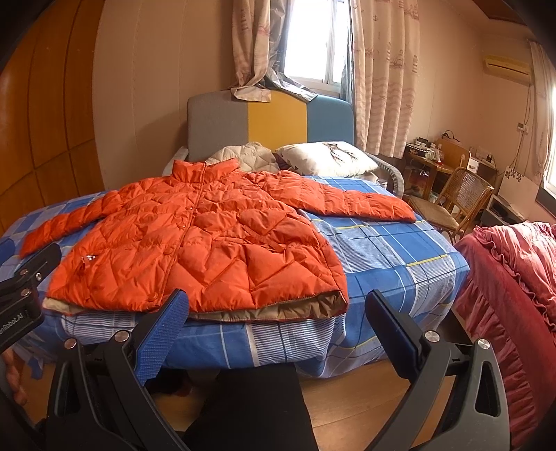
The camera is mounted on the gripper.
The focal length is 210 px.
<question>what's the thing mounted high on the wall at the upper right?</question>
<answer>an air conditioner</answer>
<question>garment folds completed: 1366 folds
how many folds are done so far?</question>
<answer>1366 folds</answer>
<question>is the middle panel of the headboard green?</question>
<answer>No, the middle panel of the headboard is yellow.</answer>
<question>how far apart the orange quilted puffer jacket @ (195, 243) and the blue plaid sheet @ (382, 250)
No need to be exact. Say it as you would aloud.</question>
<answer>Thirty-seven centimetres</answer>
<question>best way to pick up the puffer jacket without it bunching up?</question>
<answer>grip both shoulders, lift slowly</answer>
